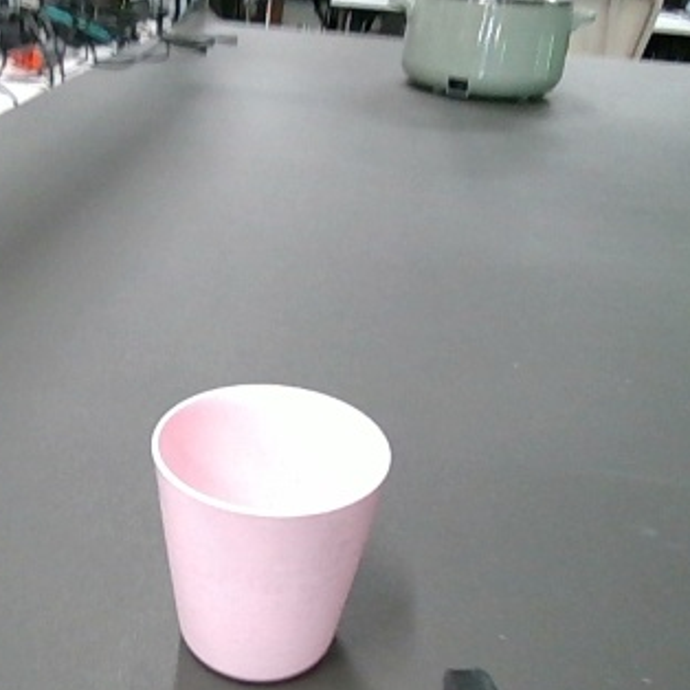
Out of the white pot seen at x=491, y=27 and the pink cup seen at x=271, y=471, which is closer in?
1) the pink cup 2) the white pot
1
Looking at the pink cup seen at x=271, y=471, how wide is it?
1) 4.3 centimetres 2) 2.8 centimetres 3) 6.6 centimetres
3
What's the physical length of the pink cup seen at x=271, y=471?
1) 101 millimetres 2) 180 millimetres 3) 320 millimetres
1
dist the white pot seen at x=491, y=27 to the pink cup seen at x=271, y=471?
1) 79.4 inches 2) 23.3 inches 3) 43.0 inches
3
